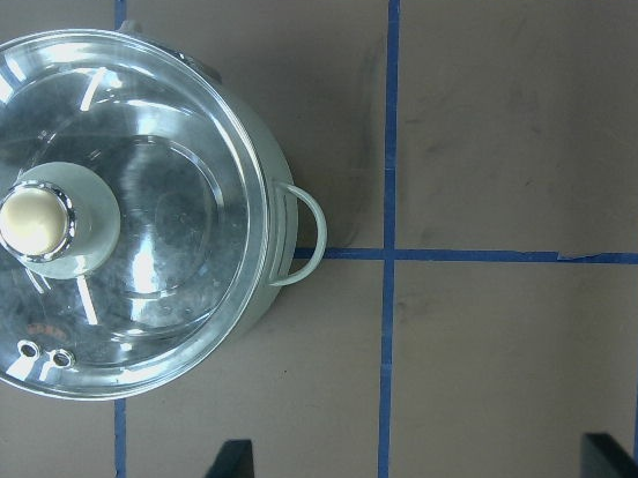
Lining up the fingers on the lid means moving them eighteen centimetres to the left and seven centimetres up.
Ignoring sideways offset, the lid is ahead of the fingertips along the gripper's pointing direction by twenty-one centimetres.
